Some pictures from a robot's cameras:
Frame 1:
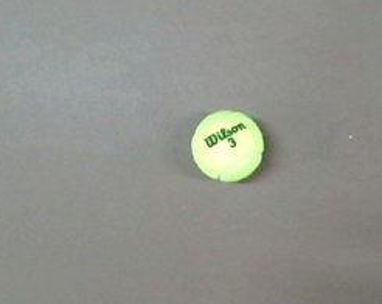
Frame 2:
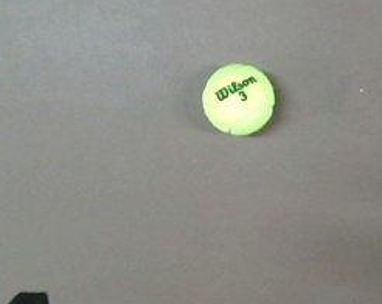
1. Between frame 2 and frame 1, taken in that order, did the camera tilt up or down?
up
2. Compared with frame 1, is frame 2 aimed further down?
yes
